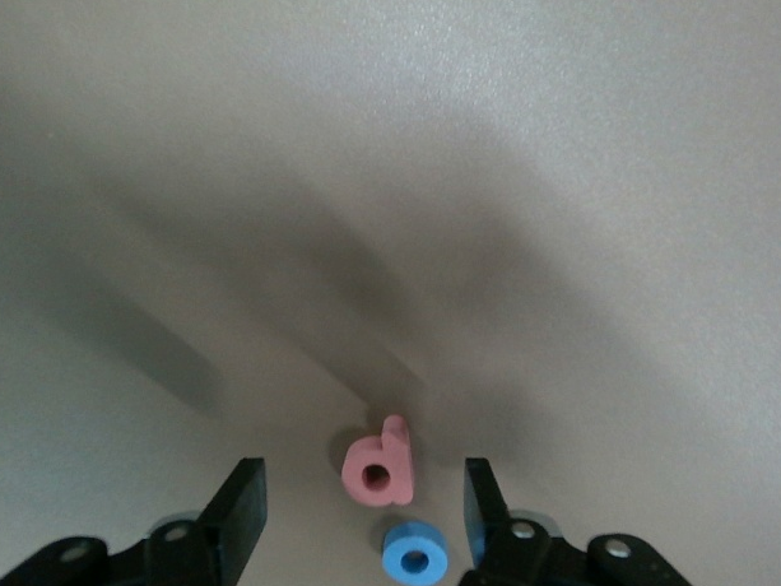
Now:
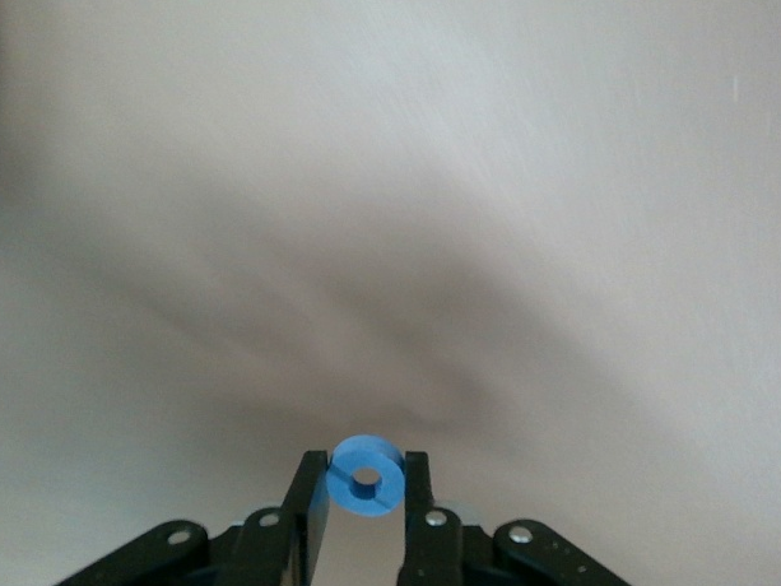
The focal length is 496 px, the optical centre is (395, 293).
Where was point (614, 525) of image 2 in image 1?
[666, 542]
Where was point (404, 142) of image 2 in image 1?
[464, 32]
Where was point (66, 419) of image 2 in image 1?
[0, 371]
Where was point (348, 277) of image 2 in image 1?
[372, 214]
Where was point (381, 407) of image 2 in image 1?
[399, 384]
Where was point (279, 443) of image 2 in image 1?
[268, 419]
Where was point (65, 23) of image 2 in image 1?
out of view
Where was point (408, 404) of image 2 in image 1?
[433, 383]
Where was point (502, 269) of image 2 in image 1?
[575, 220]
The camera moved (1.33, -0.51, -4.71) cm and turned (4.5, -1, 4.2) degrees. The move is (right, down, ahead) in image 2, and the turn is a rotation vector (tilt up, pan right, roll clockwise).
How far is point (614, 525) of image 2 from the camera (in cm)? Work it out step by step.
In image 1: (666, 542)
Lens distortion: small
Without the rotation = (666, 542) rotated by (-4.5, 1, -4.2) degrees = (709, 573)
Shift in x = 709 - 614 = 95 px
Pixels from centre = 709 - 395 = 314 px
Depth = (focal length * move right - pixels from centre * move ahead) / shift = (496 * 1.33 - 314 * (-4.71)) / 95 = (659.68 - (-1478.94)) / 95 = 2138.62 / 95 = 22.5 cm
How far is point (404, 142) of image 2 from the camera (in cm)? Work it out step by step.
In image 1: (464, 32)
Lens distortion: small
Without the rotation = (464, 32) rotated by (-4.5, 1, -4.2) degrees = (453, 75)
Shift in y = 75 - 142 = -67 px
Pixels from centre = 75 - 293 = -218 px
Depth = (focal length * move down - pixels from centre * move ahead) / shift = (496 * (-0.51) - (-218) * (-4.71)) / (-67) = (-252.96 - 1026.78) / (-67) = -1279.74 / (-67) = 19.1 cm
